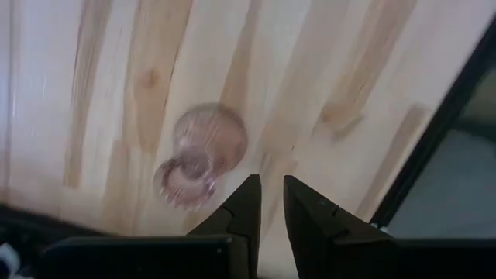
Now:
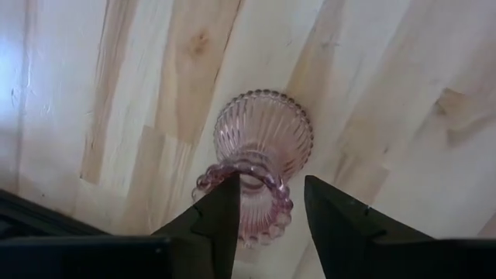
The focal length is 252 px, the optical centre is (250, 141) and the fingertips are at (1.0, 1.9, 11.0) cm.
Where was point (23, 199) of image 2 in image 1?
[14, 207]
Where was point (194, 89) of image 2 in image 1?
[150, 111]
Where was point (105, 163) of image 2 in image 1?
[83, 172]
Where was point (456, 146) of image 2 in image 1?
[339, 142]
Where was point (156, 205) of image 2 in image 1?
[128, 204]
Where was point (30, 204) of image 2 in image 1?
[21, 210]
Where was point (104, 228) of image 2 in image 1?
[87, 226]
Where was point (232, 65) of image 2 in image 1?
[177, 92]
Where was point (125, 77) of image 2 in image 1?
[95, 104]
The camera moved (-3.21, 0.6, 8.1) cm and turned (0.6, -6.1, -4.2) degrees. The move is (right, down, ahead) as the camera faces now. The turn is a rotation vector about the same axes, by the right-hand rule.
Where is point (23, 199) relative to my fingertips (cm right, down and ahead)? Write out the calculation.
Same point in image 1: (14, 207)
Lens distortion: small
With the camera's turn undone = (14, 207) rotated by (-0.6, 6.1, 4.2) degrees = (56, 189)
Shift in x = 56 - 23 = 33 px
Pixels from centre = 56 - 250 = -194 px
Depth = (focal length · move right - pixels from centre · move ahead) / shift = (252 · (-3.21) - (-194) · 8.1) / 33 = (-808.92 - (-1571.4)) / 33 = 762.48 / 33 = 23.1 cm
Right of the camera ≈ -21.1 cm
Down from the camera ≈ 5.4 cm
Offset = (right, down, depth) - fingertips = (-21.1, 5.4, 23.1) - (1.0, 1.9, 11.0) = (-22.1, 3.5, 12.1) cm
Would closing now pinch that exact spot? no
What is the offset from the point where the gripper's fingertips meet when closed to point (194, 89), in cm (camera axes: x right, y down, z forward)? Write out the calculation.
Same point in image 1: (150, 111)
Lens distortion: small
With the camera's turn undone = (150, 111) rotated by (-0.6, 6.1, 4.2) degrees = (182, 109)
Shift in y = 109 - 89 = 20 px
Pixels from centre = 109 - 141 = -32 px
Depth = (focal length · move down - pixels from centre · move ahead) / shift = (252 · 0.6 - (-32) · 8.1) / 20 = (151.2 - (-259.2)) / 20 = 410.4 / 20 = 20.5 cm
Right of the camera = (x - centre x) · depth / focal length = (194 - 250) · 20.5 / 252 = -4.6 cm
Down from the camera = (y - centre y) · depth / focal length = (89 - 141) · 20.5 / 252 = -4.2 cm
Offset = (right, down, depth) - fingertips = (-4.6, -4.2, 20.5) - (1.0, 1.9, 11.0) = (-5.6, -6.1, 9.5) cm
Would closing now pinch that exact spot? no
